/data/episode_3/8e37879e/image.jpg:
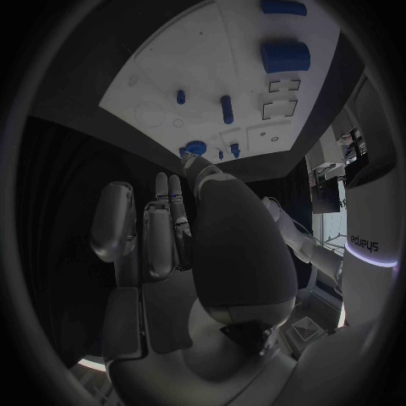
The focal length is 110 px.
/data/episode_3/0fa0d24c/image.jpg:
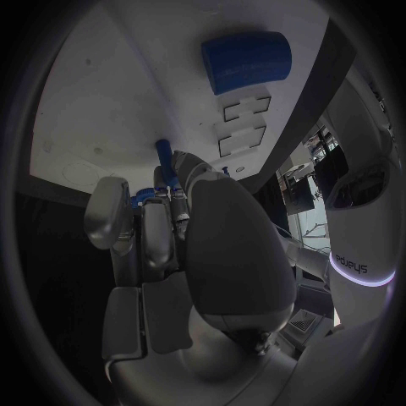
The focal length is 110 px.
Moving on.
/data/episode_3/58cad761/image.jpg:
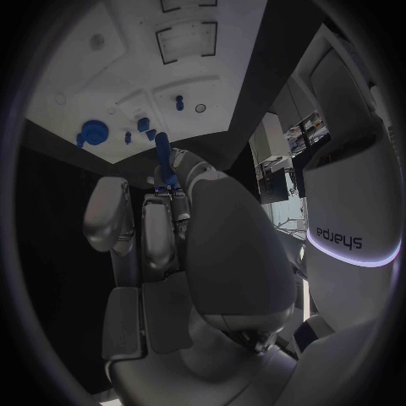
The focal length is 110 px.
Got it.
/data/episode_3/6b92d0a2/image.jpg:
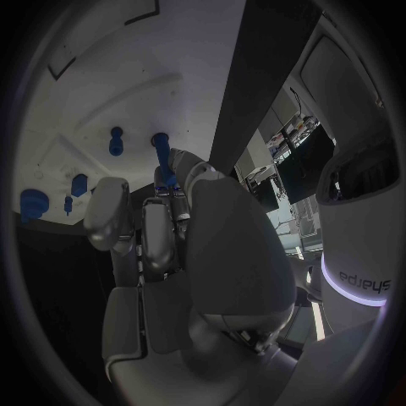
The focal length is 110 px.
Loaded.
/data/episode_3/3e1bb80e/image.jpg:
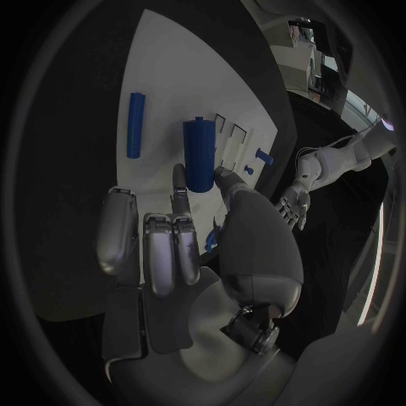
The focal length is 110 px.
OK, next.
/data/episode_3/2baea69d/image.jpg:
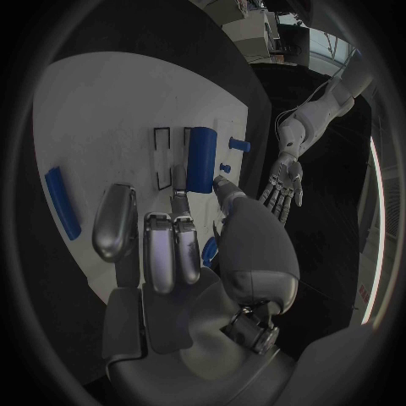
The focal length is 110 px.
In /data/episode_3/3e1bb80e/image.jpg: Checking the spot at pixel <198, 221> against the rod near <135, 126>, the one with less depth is the rod near <135, 126>.
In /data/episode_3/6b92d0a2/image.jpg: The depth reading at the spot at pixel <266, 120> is 0.804 meters.
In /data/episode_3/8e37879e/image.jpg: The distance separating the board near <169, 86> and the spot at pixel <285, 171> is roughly 0.683 meters.
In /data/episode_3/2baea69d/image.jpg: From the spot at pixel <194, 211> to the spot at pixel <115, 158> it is 0.145 meters.
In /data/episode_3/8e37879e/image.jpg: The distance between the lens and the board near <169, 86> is 0.125 meters.
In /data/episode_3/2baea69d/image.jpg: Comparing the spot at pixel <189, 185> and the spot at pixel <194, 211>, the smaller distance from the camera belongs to the spot at pixel <189, 185>.
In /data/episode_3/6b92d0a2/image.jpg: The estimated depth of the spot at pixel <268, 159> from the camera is 1.475 meters.
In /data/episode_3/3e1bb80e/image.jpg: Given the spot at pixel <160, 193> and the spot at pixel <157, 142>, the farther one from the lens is the spot at pixel <160, 193>.
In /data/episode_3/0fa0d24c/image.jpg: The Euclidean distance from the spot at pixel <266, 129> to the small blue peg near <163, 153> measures 0.163 meters.
